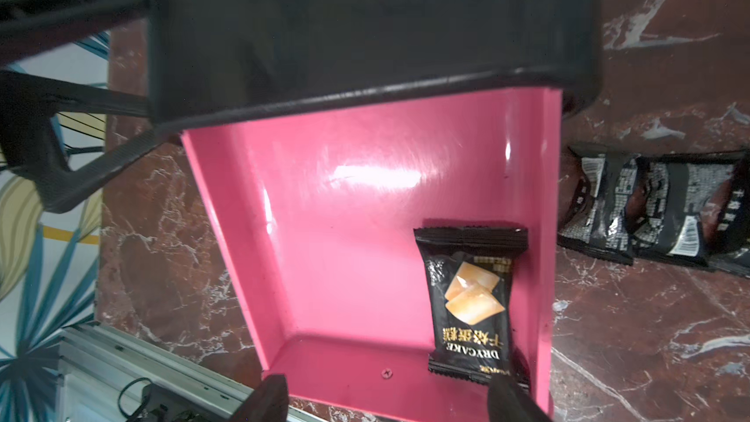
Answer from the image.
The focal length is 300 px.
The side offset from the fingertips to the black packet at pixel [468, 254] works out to 1.6 in to the right.
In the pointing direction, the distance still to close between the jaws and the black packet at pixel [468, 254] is 2.4 in.
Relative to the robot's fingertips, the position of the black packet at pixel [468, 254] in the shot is higher.
